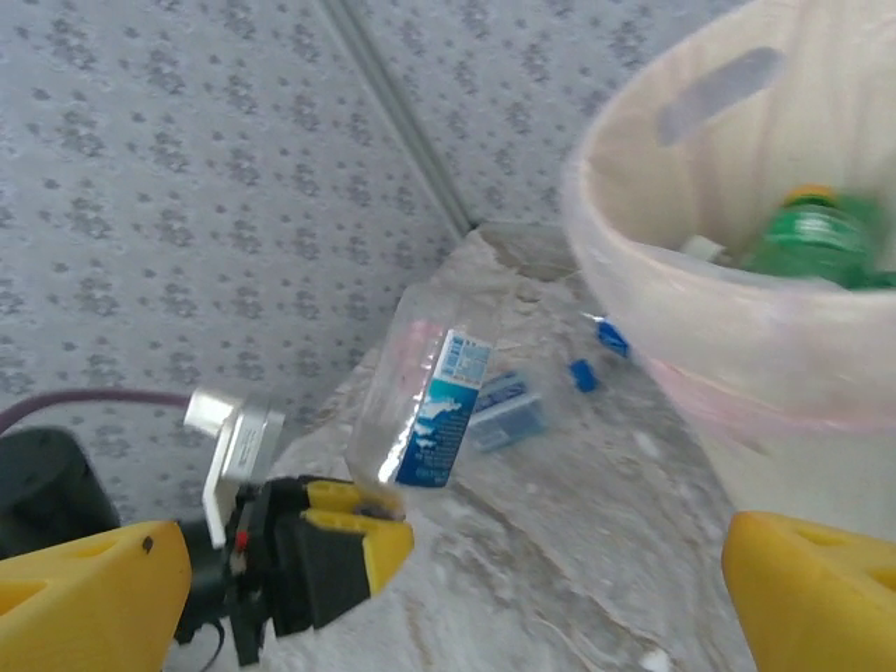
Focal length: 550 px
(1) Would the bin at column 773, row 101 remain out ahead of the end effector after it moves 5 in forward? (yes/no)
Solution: yes
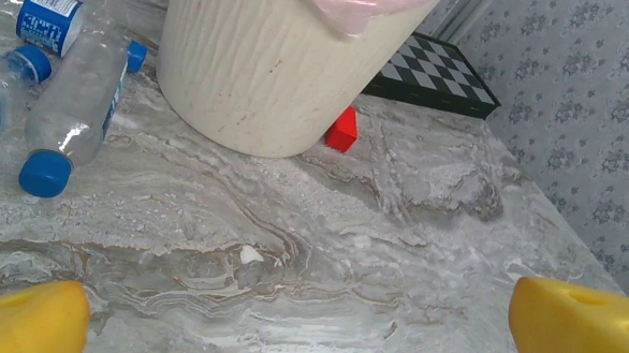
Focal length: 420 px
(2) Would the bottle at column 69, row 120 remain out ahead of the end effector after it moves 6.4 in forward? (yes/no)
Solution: yes
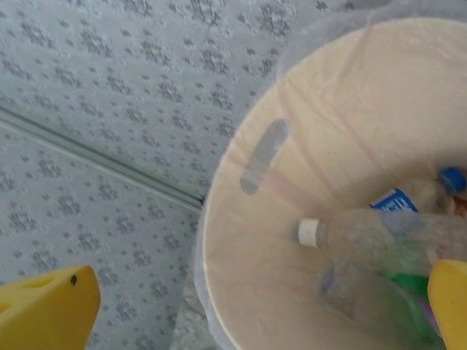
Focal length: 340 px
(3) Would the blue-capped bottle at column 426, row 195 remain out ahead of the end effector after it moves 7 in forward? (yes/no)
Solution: yes
